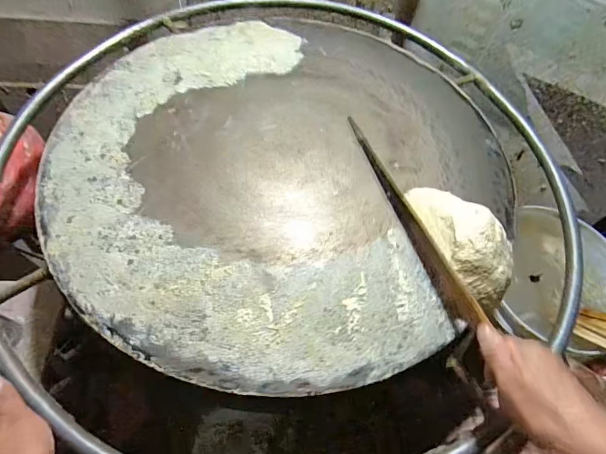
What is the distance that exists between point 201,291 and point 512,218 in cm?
40.6

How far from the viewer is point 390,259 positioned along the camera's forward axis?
452 mm

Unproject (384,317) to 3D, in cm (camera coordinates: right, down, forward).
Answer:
(9.0, 10.1, 41.4)

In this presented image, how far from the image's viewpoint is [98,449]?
36.0cm

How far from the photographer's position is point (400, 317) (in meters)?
0.42

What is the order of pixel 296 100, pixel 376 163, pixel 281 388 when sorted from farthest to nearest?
pixel 296 100
pixel 376 163
pixel 281 388

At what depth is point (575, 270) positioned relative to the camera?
1.630 ft

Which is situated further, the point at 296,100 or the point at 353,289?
the point at 296,100

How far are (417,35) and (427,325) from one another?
604 millimetres

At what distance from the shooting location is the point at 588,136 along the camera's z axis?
0.76 meters

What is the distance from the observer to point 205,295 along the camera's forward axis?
0.41 metres

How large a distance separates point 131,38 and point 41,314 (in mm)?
496

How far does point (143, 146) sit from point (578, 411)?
548 millimetres

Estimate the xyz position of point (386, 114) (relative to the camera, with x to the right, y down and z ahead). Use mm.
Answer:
(130, -175, 582)

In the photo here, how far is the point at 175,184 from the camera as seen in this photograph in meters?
0.48

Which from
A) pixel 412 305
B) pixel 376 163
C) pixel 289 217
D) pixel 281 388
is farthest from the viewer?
pixel 376 163

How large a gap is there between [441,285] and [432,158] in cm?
20.2

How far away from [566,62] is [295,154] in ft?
1.95

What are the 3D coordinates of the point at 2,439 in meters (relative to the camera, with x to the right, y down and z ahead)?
(-0.268, 0.189, 0.334)

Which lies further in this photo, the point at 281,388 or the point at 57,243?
the point at 57,243

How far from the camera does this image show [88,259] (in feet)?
1.40

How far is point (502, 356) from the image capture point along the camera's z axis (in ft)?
1.08
